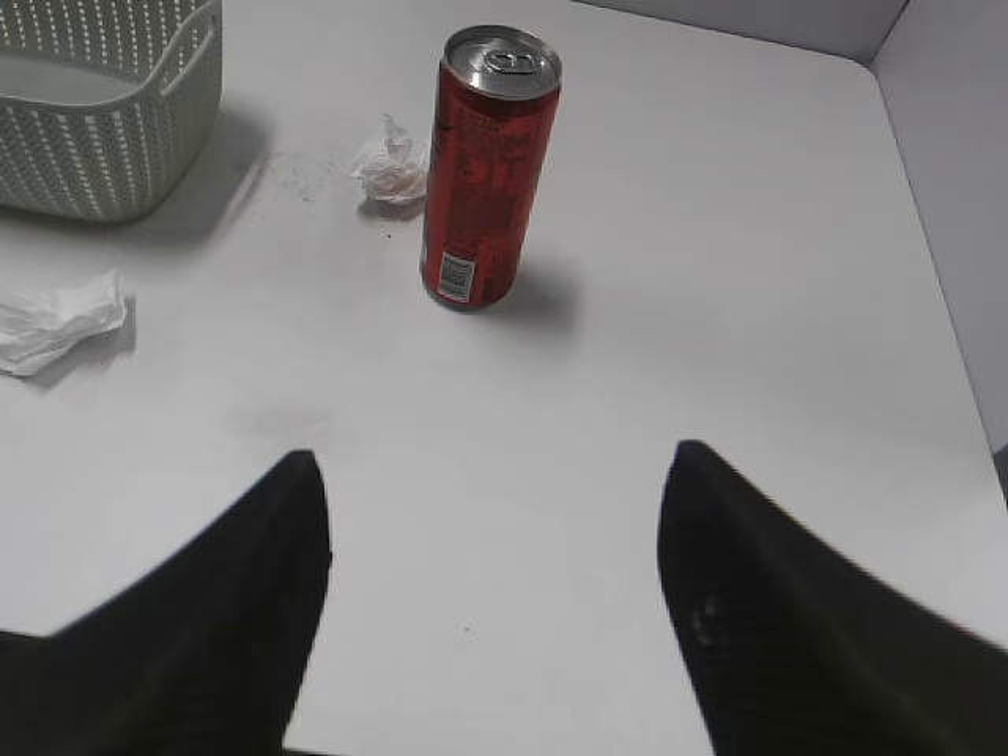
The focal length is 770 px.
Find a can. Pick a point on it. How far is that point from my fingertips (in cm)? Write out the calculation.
Where the fingertips would meet: at (499, 511), depth ≈ 12.1 cm
Can: at (498, 74), depth ≈ 34.0 cm
Forward = object depth − fingertip depth = 34.0 − 12.1 = 21.9 cm
Right of the fingertips ≈ -0.3 cm
Down from the fingertips ≈ -14.6 cm
Distance = √(forward² + right² + down²) = √(21.9² + (-0.3)² + (-14.6)²) = 26.3 cm
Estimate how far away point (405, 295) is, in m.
0.444
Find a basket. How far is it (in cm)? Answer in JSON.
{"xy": [111, 109], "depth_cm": 36.1}
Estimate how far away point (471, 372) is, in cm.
41.9
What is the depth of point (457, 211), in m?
0.386
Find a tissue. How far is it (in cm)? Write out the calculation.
Location: (389, 164)
Opposite edges: (373, 198), (414, 142)
Size in pixels = √((414 − 373)² + (198 − 142)²) = 69 px
True size ≈ 4.2 cm
Distance from the camera = focal length × true size / size in pixels = 770 × 4.2 / 69 = 46.9 cm
